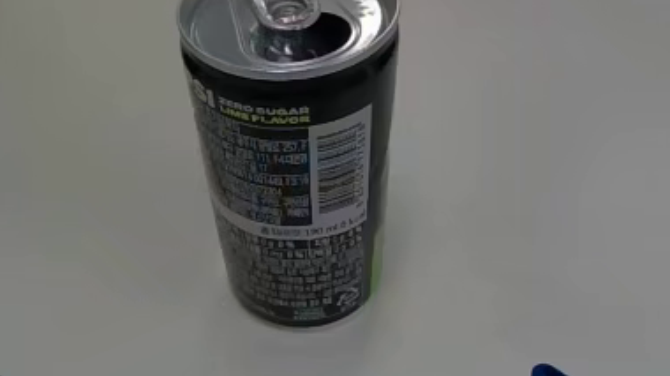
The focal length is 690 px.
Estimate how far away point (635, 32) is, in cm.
31.4
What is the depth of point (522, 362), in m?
0.21
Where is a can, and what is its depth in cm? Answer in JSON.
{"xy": [291, 80], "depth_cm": 14.8}
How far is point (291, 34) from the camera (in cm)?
15.8
